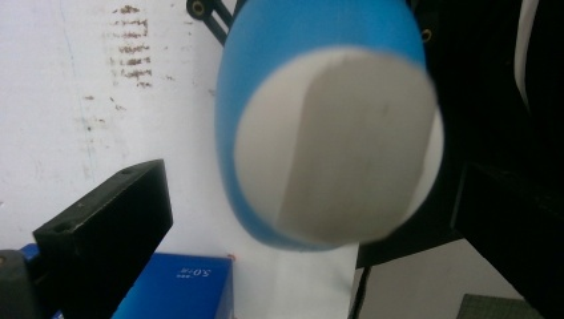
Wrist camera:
Answer this for the image: the spot at pixel column 395, row 265 closer to the camera than the spot at pixel column 57, row 120? True or false?
Answer: false
Answer this for the image: the spot at pixel column 385, row 259 closer to the camera than the spot at pixel column 524, row 103? True or false?
Answer: false
Answer this for the image: the spot at pixel column 13, row 261 closer to the camera than the spot at pixel column 448, row 23? True or false?
Answer: true
